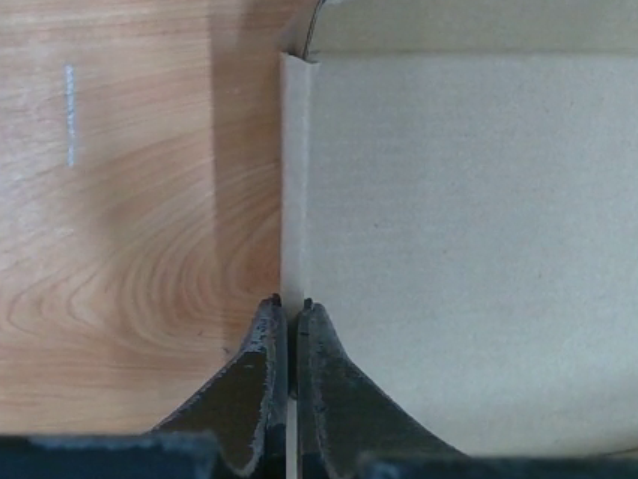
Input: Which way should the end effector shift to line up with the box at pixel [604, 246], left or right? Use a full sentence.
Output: To reach the box, the hand has to go right.
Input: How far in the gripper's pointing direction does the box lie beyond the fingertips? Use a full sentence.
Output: The along-axis distance from the fingertips to the box works out to 38 mm.
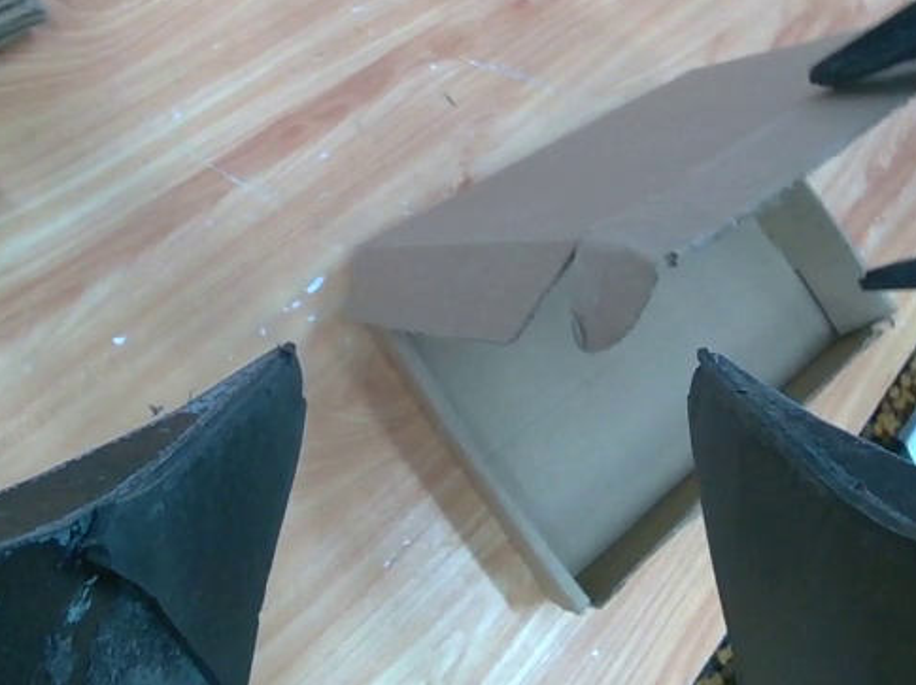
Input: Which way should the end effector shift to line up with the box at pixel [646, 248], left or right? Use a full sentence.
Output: To reach the box at pixel [646, 248], the hand has to go right.
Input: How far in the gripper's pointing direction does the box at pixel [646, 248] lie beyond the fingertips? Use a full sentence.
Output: The along-axis distance from the fingertips to the box at pixel [646, 248] works out to 29 mm.
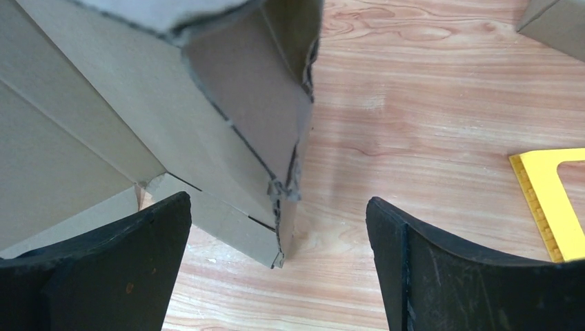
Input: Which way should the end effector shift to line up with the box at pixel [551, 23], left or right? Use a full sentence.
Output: To reach the box at pixel [551, 23], the hand has to go right.
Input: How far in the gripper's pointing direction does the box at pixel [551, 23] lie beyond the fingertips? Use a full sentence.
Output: The along-axis distance from the fingertips to the box at pixel [551, 23] works out to 144 mm.
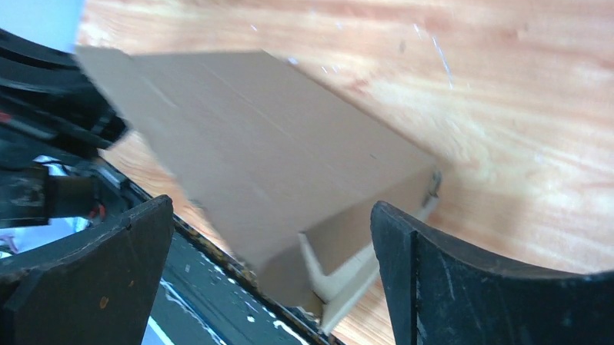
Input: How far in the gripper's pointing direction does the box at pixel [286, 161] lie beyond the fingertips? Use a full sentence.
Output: The along-axis distance from the fingertips to the box works out to 35 mm.
